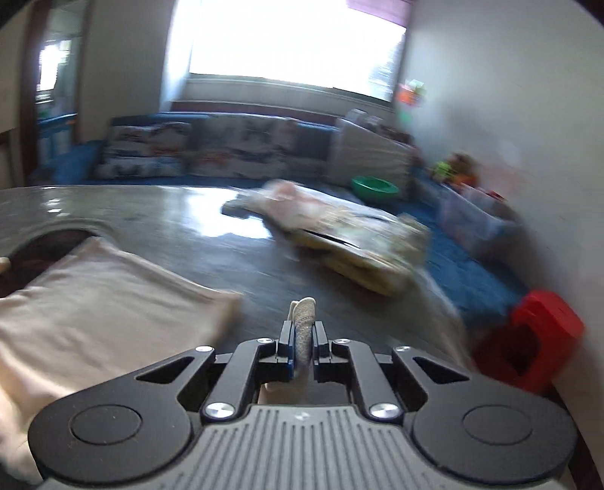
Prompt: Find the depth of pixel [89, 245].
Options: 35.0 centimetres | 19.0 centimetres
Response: 35.0 centimetres

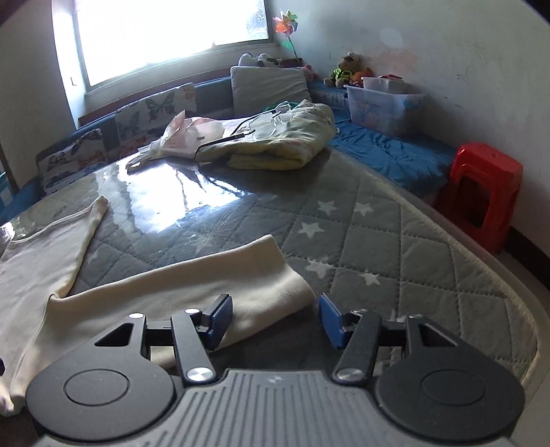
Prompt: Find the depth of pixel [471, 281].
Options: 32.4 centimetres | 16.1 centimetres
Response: 16.1 centimetres

